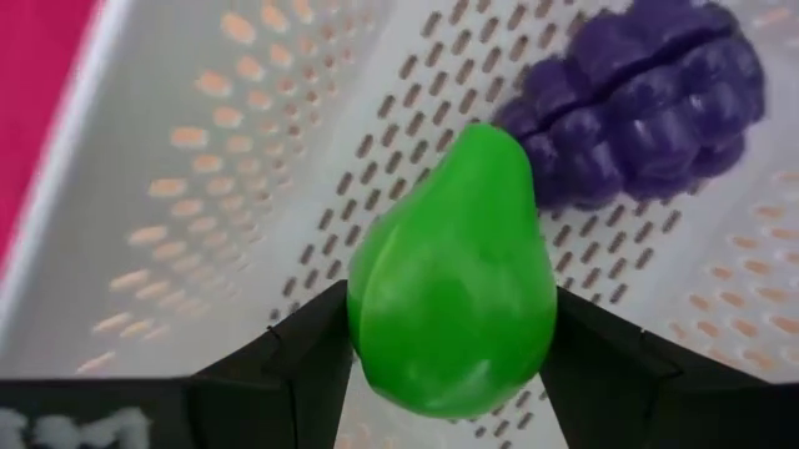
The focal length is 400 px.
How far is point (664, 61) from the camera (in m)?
0.089
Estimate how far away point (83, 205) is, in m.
0.061
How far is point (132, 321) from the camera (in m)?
0.088
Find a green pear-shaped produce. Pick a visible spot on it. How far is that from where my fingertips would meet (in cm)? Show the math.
Where the fingertips would meet: at (440, 294), depth ≈ 10.9 cm
Green pear-shaped produce: at (451, 301), depth ≈ 7.3 cm
Ahead = object depth - fingertip depth = 7.3 - 10.9 = -3.6 cm
Right of the fingertips ≈ -0.1 cm
Down from the fingertips ≈ -0.5 cm
Straight-line distance = √(ahead² + right² + down²) = √((-3.6)² + (-0.1)² + (-0.5)²) = 3.6 cm
